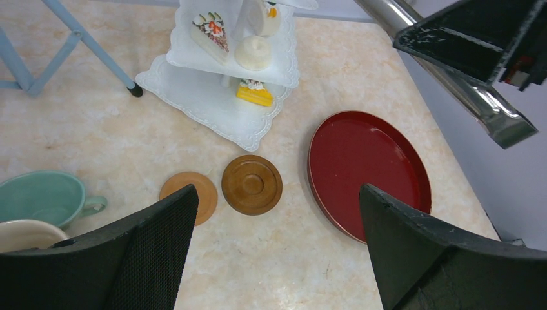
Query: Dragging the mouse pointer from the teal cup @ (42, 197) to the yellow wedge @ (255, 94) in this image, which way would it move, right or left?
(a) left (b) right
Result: (b)
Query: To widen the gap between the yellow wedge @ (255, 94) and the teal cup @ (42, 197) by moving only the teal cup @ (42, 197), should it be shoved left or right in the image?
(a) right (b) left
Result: (b)
